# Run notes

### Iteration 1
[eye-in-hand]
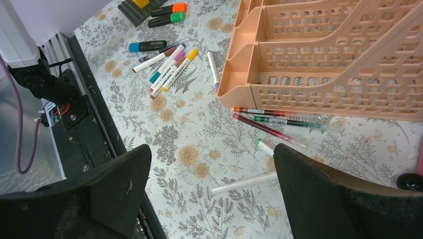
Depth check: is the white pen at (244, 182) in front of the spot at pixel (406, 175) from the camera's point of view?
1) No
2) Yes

1)


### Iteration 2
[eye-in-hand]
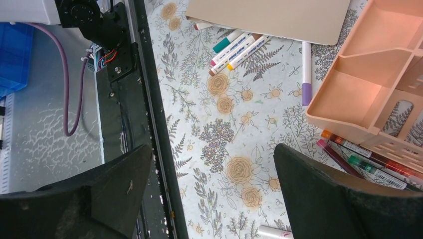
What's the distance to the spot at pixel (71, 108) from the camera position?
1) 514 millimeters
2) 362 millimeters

1)


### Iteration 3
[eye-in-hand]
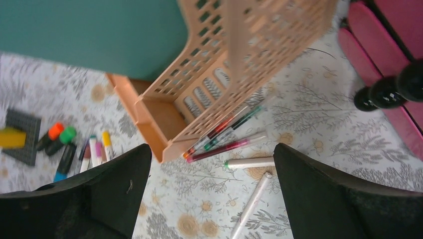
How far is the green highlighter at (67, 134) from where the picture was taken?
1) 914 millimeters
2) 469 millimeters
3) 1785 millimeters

2)

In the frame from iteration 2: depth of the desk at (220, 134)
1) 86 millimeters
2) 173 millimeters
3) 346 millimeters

3)

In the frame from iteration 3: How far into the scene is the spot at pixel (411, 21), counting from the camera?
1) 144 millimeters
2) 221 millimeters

1)

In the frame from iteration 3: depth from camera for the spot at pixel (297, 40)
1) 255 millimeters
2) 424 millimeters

1)

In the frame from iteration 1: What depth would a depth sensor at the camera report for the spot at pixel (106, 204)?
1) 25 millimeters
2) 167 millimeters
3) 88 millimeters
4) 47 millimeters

3)

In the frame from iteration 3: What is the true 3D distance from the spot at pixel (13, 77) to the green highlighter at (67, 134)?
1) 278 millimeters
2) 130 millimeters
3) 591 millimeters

1)

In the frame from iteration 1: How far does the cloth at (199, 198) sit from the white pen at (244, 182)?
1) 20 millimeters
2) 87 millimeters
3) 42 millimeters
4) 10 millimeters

2)

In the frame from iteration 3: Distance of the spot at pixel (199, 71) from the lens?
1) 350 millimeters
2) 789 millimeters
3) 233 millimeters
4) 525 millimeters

1)

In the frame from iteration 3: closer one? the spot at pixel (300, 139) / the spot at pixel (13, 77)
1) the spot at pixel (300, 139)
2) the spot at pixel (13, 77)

1)

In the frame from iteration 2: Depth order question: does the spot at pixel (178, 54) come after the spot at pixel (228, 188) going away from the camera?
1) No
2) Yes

2)

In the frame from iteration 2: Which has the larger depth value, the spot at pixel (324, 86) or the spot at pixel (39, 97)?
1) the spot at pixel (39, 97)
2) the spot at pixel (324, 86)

1)

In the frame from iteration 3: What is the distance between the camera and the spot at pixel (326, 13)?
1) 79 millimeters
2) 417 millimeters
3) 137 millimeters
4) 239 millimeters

4)

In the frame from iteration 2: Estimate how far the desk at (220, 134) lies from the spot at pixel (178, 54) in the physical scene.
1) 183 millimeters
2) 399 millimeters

1)

